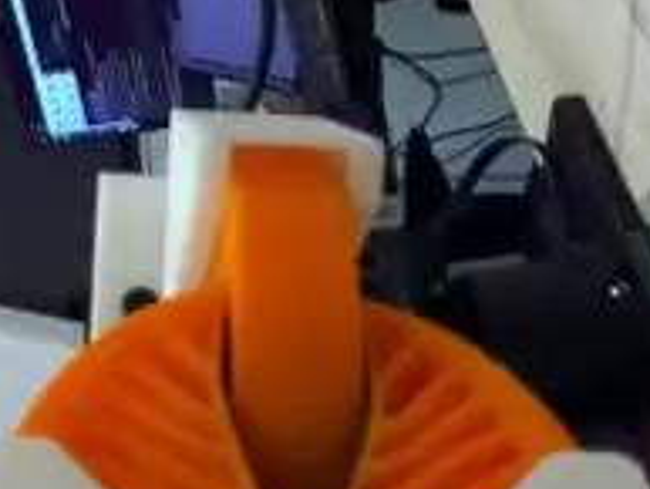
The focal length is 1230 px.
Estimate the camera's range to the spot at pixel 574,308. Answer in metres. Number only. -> 0.44
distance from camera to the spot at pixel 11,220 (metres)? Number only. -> 3.08
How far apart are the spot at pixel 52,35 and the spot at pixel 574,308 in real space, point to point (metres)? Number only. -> 1.99
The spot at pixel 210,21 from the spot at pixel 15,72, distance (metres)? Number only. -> 0.41
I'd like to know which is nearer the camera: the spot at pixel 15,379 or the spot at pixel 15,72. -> spot at pixel 15,379
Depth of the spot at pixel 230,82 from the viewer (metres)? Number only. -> 2.37
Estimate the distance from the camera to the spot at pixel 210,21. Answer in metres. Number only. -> 2.22
